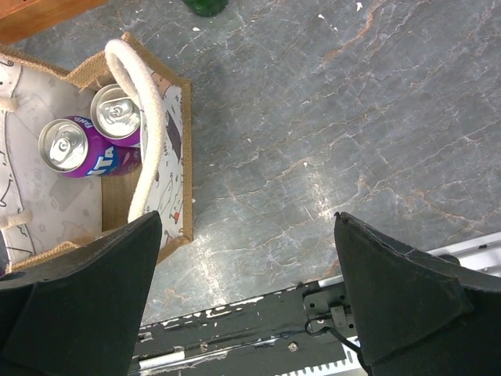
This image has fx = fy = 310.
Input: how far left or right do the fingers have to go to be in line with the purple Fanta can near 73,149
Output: left by 6.9 inches
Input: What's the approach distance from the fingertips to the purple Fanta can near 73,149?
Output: 5.6 inches
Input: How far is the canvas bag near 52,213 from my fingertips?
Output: 10.9 inches
